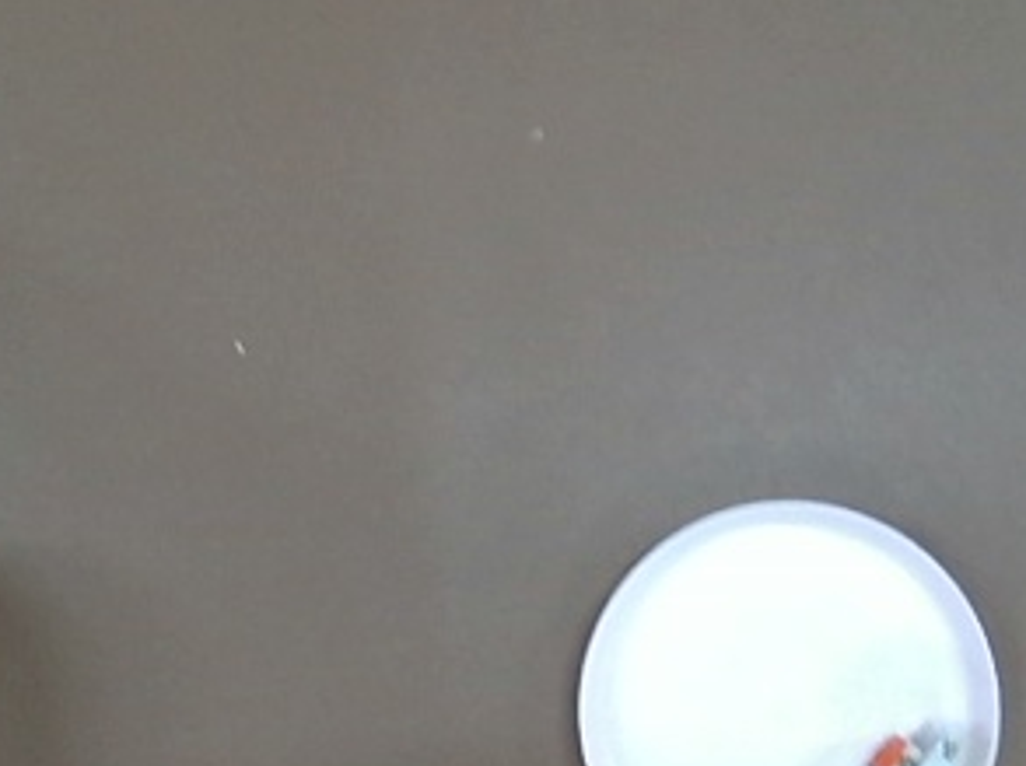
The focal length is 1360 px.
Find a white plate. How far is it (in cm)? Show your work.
Location: (789, 631)
Edges: (579, 711), (999, 711)
Apparent span = 999 - 579 = 420 px
Actual span: about 18.6 cm
Depth = focal length * actual span / apparent span = 1360 * 18.6 / 420 = 60.2 cm
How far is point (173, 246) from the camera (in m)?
0.624
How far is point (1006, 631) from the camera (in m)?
0.612
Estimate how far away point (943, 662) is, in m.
0.609
